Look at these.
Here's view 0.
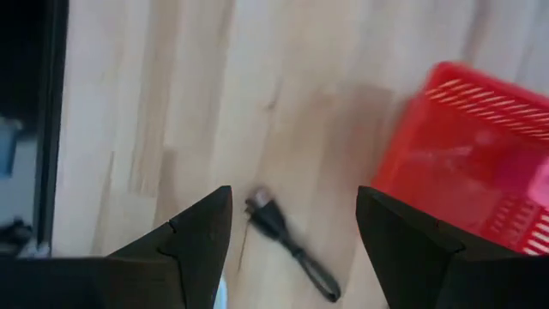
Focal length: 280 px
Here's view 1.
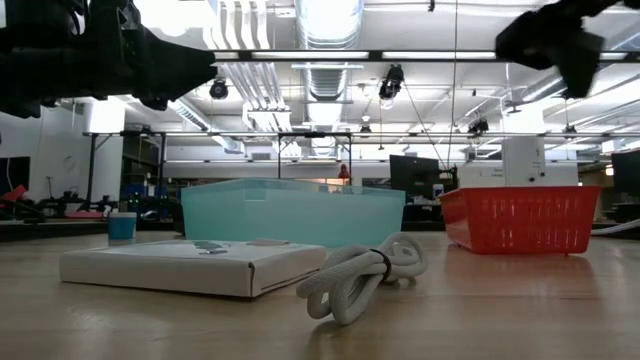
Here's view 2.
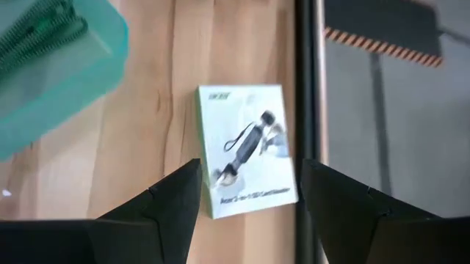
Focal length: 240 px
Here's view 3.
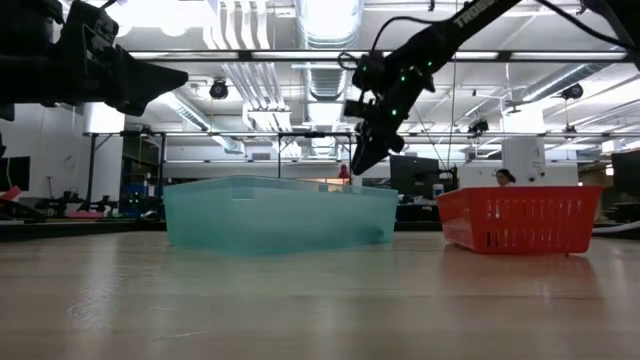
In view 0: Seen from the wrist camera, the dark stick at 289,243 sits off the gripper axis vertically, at 10 centimeters down.
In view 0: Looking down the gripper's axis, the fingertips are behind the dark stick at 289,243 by 10 centimeters.
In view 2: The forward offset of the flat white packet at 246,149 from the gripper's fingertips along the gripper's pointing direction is 10 centimeters.
